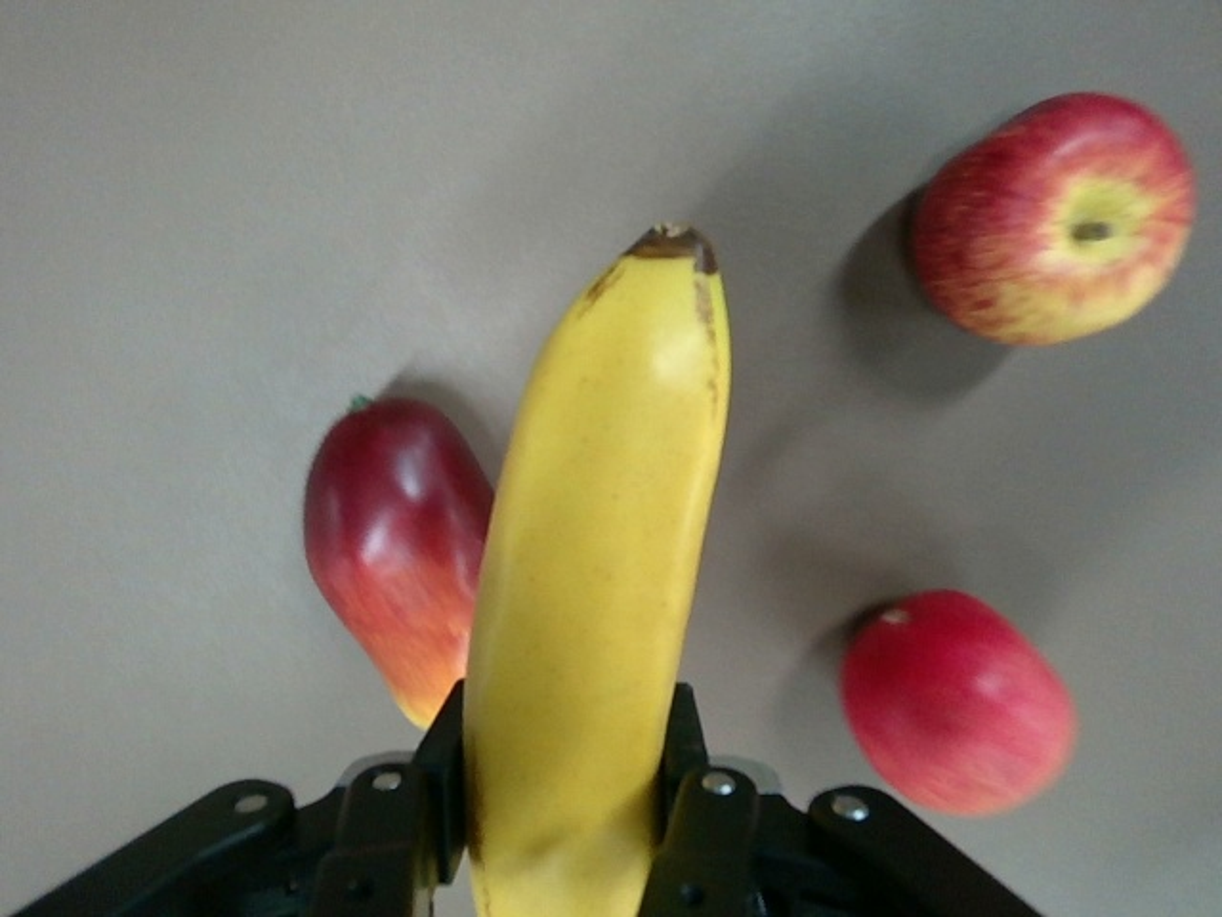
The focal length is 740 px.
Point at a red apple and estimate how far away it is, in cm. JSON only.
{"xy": [961, 715], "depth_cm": 24.8}
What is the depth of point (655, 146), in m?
0.261
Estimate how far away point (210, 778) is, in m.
0.309
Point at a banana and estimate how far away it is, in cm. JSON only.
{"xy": [613, 459], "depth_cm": 10.9}
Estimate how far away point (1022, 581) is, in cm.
30.9
